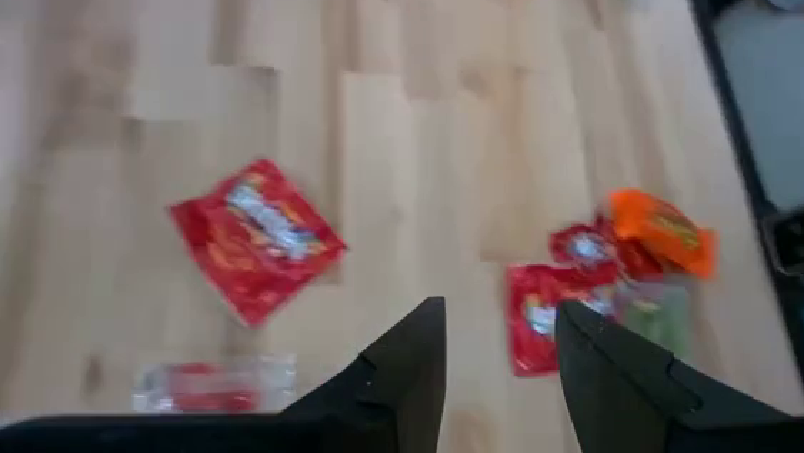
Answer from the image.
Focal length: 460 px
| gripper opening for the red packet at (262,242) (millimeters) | 68 |
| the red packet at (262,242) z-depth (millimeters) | 273 |
